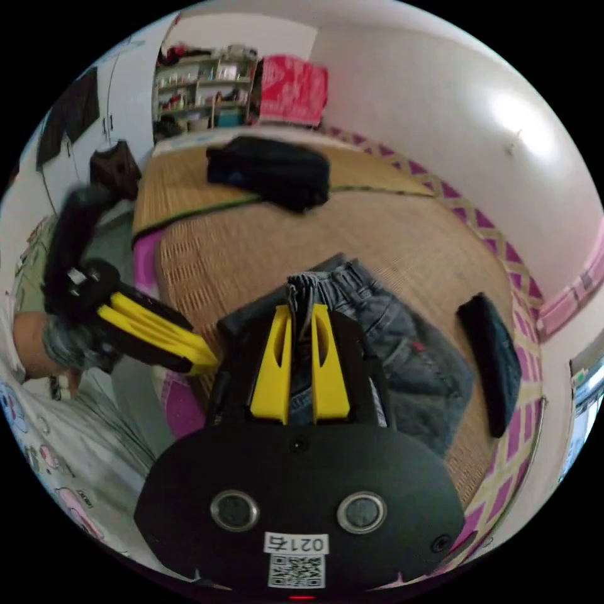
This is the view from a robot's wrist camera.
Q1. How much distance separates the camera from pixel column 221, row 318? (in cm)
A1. Looks like 25.2 centimeters.

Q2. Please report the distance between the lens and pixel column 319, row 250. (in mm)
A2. The camera is 416 millimeters from pixel column 319, row 250.

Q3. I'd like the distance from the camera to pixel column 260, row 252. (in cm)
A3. 37.0 centimeters, roughly.

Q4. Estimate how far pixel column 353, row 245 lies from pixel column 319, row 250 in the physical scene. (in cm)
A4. Best guess: 11.1 centimeters.

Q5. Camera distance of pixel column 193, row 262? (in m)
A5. It's about 0.320 meters away.

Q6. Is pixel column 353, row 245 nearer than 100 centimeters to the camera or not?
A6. yep

